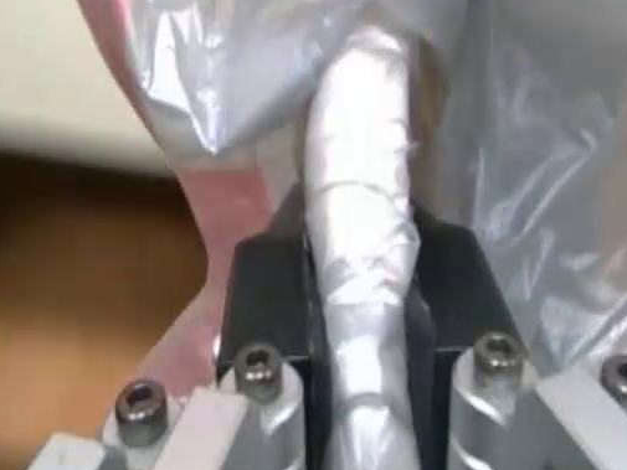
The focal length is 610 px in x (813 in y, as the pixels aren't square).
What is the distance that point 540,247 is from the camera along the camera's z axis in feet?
0.55

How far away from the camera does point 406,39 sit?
125 millimetres

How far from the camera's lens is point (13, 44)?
0.28 m

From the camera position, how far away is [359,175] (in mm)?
114

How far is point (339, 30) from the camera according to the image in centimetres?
12.6

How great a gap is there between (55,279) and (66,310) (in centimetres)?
2.9

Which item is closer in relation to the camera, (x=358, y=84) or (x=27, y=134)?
(x=358, y=84)

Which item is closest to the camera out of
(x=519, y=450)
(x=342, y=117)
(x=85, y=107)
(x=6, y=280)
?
(x=519, y=450)

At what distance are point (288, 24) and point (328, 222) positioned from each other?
0.118 ft

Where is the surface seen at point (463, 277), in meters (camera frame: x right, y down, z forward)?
(0.027, 0.006, 0.110)

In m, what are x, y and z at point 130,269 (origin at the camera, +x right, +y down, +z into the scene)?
(-0.163, 0.023, 0.536)

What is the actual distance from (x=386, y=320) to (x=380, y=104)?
0.03 m

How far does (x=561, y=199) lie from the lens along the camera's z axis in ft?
0.54

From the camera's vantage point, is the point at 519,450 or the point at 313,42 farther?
the point at 313,42

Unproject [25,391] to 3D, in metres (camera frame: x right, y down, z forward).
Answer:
(-0.216, 0.088, 0.449)

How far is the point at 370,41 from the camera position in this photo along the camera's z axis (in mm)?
124

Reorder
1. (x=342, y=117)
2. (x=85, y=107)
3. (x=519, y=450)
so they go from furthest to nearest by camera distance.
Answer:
(x=85, y=107), (x=342, y=117), (x=519, y=450)

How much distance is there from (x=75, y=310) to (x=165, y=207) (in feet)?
0.40

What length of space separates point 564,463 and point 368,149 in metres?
0.06

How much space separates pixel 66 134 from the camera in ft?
1.00

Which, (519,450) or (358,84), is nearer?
(519,450)

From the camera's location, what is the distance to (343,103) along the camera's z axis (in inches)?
4.74
